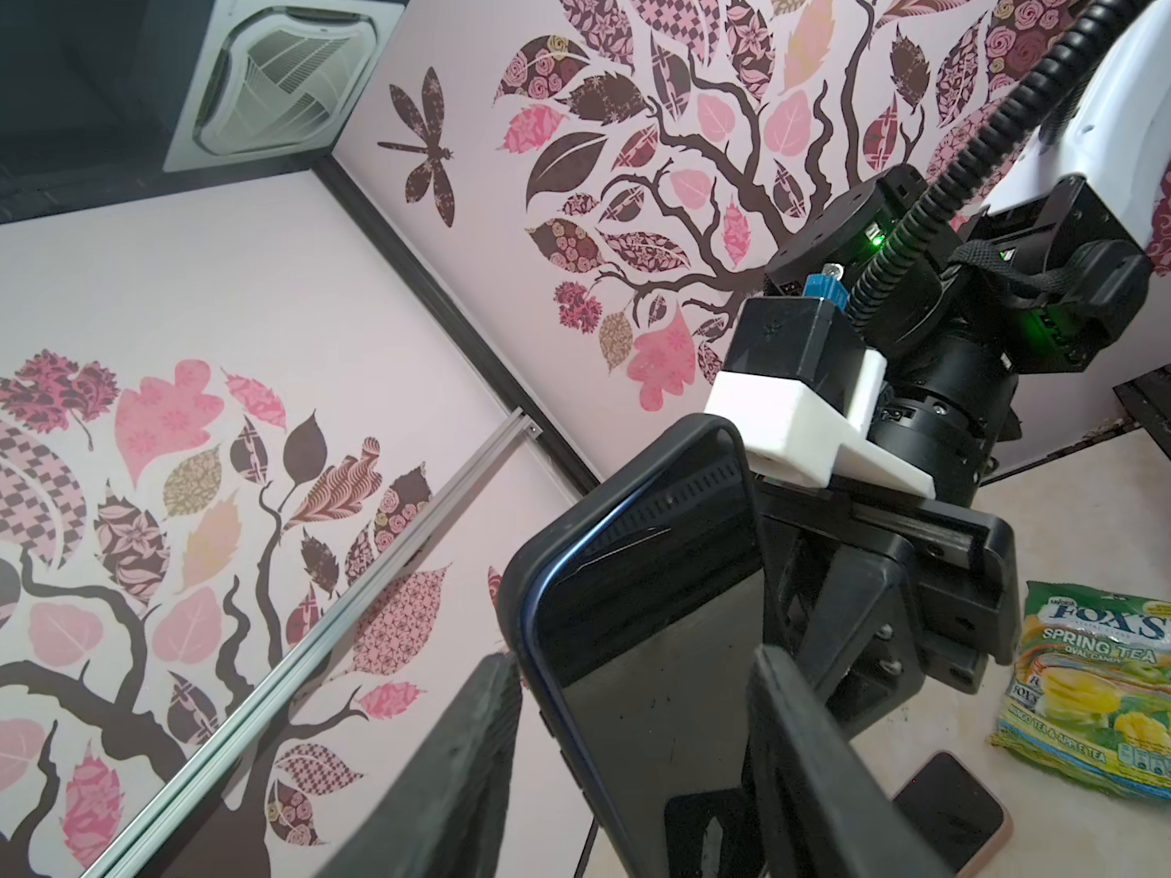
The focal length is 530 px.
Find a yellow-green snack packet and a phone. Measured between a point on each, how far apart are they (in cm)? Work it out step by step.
Yellow-green snack packet: pixel (1103, 707), depth ≈ 38.9 cm
Phone: pixel (631, 588), depth ≈ 12.4 cm
Offset in the image plane ≈ 39.0 cm
Depth offset = 38.9 - 12.4 = 26.5 cm
Total distance = sqrt(offset in the image plane^2 + depth offset^2) = sqrt(39.0^2 + 26.5^2) = 47.2 cm
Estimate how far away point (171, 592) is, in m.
0.535
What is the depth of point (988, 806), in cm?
41.1
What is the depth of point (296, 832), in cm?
52.9
